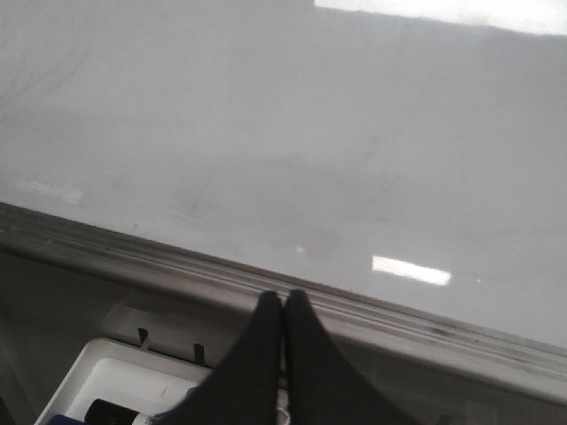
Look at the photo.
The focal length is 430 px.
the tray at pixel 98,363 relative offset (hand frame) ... left by 13 centimeters / down by 14 centimeters / forward by 15 centimeters
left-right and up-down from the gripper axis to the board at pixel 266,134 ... left by 1 centimeter / up by 3 centimeters
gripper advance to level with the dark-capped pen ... 12 centimeters
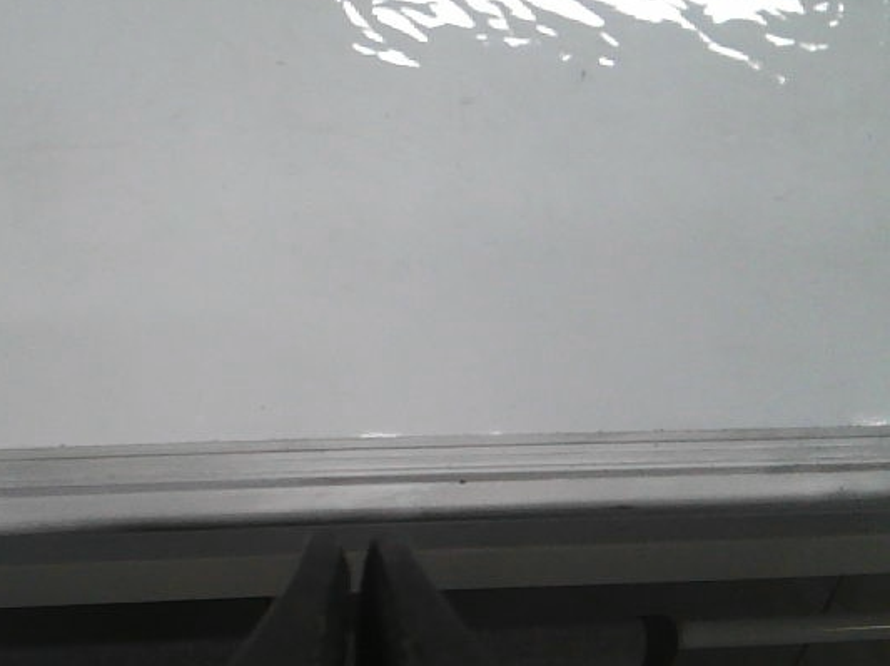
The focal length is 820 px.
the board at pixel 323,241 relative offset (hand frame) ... left by 1 centimeter / up by 3 centimeters / forward by 10 centimeters
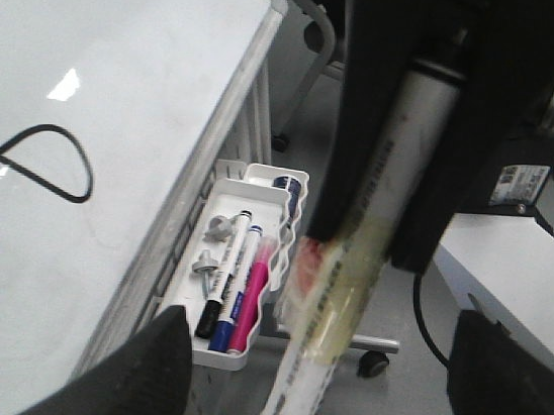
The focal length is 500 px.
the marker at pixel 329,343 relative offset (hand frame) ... right by 0 centimeters / down by 2 centimeters / forward by 2 centimeters
